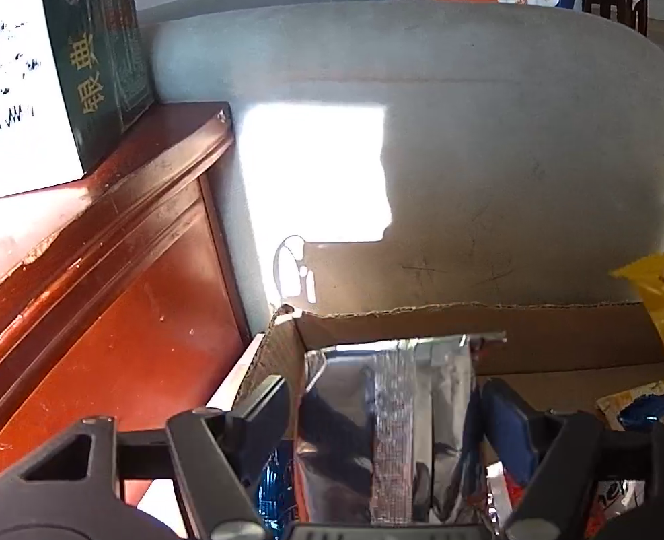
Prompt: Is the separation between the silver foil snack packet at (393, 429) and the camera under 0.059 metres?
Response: nope

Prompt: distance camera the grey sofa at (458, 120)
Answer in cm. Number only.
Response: 26.4

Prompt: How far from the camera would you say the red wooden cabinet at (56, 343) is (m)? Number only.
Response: 0.221

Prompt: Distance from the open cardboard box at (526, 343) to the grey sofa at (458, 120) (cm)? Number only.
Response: 14.3

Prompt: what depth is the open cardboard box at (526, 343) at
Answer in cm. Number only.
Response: 29.6

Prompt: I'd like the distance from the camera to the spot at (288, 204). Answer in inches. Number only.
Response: 13.3

